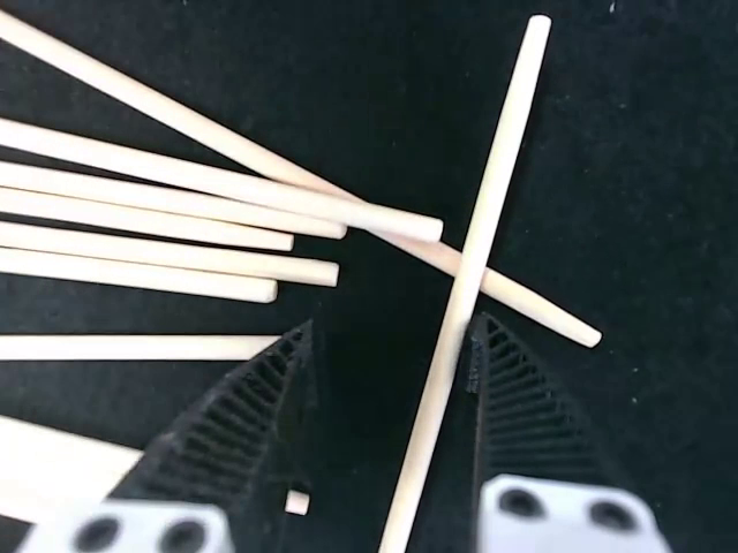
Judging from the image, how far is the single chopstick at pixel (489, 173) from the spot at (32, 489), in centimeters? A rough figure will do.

13 centimeters or so.

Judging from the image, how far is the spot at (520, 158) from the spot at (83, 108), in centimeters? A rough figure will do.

10 centimeters or so.

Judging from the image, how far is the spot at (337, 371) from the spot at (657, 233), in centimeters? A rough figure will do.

8 centimeters or so.

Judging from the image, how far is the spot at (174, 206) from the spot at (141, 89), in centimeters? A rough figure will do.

3 centimeters or so.

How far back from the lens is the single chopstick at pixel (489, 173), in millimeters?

I'd estimate 122 millimeters.

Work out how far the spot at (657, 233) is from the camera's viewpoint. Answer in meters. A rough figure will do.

0.13 meters or so.

